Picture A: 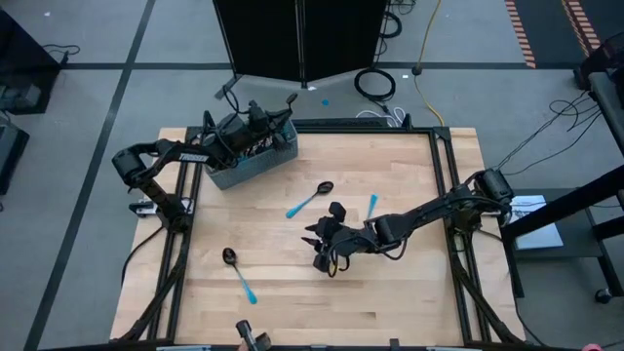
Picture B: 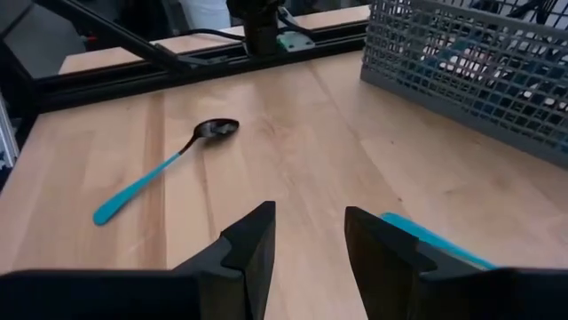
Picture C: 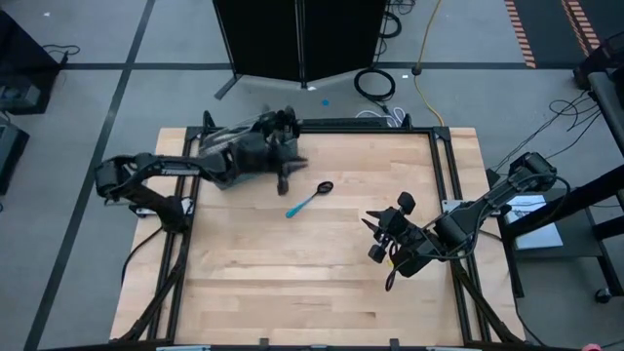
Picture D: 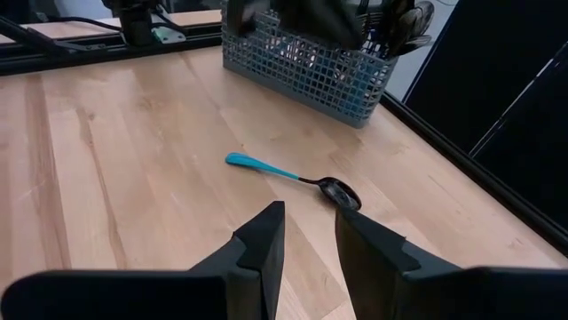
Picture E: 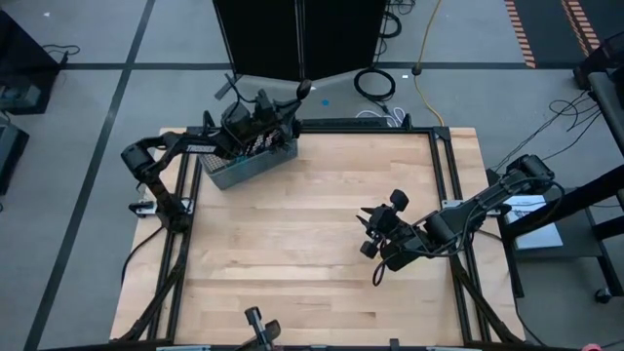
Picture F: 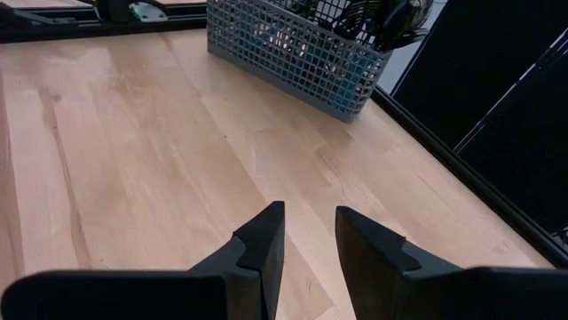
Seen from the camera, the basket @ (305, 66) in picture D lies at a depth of 0.485 metres.
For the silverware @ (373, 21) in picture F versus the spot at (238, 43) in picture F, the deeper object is the spot at (238, 43) in picture F.
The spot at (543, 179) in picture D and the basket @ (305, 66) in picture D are 1.267 metres apart.
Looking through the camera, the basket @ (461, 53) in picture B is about 0.323 metres away.
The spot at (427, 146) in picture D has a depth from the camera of 0.499 metres.
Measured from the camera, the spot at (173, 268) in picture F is 0.281 metres away.
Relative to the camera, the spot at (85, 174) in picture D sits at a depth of 0.365 metres.
